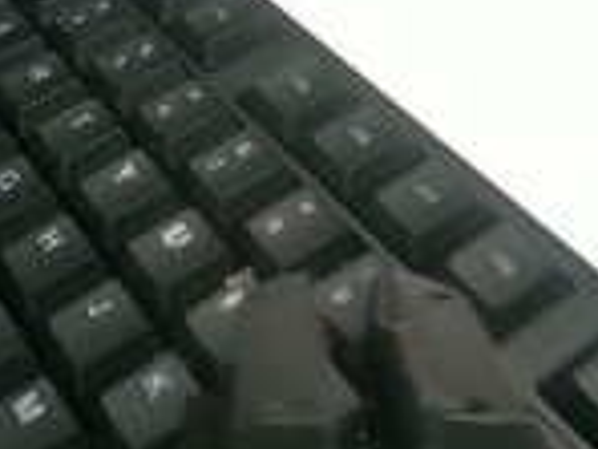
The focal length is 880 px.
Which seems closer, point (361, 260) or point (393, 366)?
point (393, 366)

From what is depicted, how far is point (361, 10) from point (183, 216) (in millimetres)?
94

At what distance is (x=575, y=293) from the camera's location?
14.7 centimetres

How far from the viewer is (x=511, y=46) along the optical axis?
21.7 centimetres

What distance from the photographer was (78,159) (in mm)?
171

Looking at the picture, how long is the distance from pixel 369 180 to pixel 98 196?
50 mm

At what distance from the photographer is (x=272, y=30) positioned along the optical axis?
19.3 centimetres

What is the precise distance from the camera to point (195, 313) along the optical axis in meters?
0.145

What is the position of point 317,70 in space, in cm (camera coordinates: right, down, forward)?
(0.3, -3.1, 18.1)

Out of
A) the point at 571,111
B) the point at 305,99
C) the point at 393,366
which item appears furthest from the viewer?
the point at 571,111

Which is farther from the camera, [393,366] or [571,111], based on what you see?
[571,111]

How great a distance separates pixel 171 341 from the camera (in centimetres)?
14.8

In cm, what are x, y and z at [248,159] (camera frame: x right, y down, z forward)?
(-1.0, -1.2, 16.7)

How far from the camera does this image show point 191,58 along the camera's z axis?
192 millimetres

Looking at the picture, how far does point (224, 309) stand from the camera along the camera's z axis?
14.6 centimetres

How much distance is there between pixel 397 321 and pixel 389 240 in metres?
0.064

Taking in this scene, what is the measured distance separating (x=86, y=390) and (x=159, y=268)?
0.080ft

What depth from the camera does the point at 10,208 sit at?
0.164m

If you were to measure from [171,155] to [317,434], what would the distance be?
104 mm

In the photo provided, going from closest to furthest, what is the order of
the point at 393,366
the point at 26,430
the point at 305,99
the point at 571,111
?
the point at 393,366
the point at 26,430
the point at 305,99
the point at 571,111

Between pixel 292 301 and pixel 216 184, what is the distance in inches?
2.55

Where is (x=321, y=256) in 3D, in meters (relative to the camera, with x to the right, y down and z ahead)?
(0.004, 0.006, 0.153)

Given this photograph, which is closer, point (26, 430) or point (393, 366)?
point (393, 366)
